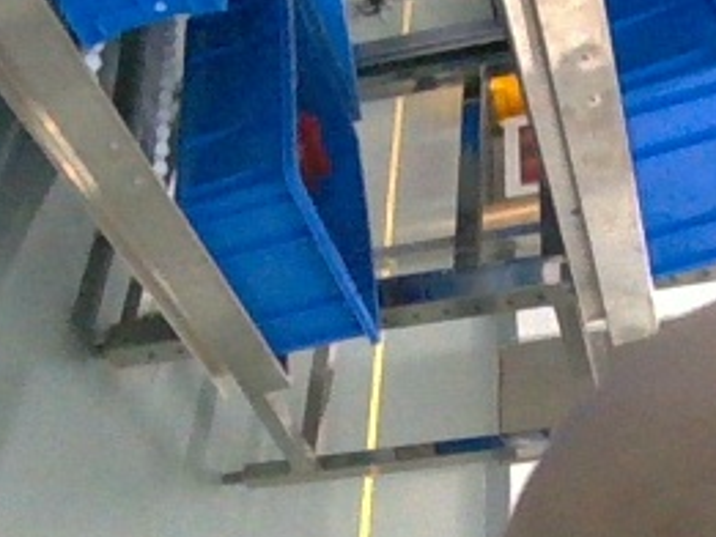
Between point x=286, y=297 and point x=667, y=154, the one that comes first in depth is point x=667, y=154.
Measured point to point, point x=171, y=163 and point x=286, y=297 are 0.24 m apart.
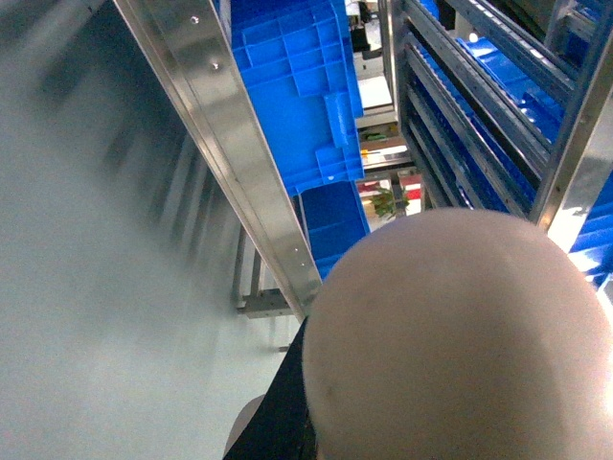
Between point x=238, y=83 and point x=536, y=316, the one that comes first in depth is point x=536, y=316.
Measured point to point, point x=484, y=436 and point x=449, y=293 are 0.02 m apart.
